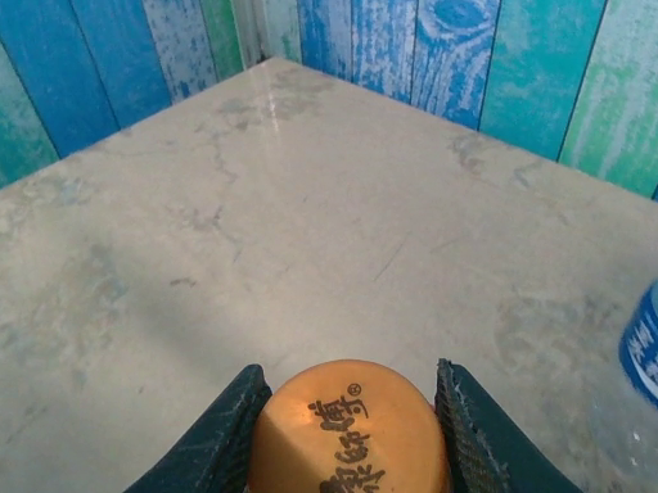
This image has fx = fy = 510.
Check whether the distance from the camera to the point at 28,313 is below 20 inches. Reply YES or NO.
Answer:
YES
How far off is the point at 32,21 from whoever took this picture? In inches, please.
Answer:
The point at 32,21 sits about 20.8 inches away.
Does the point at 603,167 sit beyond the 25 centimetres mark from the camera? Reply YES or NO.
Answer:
YES
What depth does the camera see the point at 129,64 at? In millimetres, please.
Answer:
Looks like 630 millimetres.
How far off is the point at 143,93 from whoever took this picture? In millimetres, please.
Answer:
663 millimetres or so.
